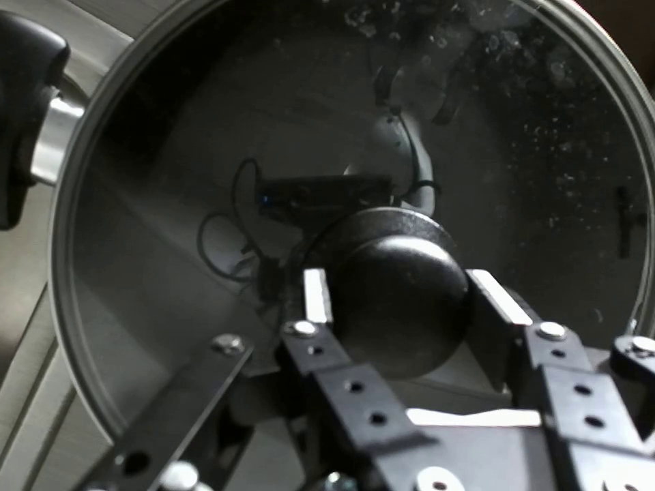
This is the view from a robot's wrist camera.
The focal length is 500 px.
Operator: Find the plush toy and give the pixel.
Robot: no plush toy in this image
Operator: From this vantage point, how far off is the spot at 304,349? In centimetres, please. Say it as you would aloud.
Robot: twelve centimetres
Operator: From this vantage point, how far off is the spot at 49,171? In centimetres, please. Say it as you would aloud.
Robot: twenty centimetres
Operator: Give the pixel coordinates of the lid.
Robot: 170,178
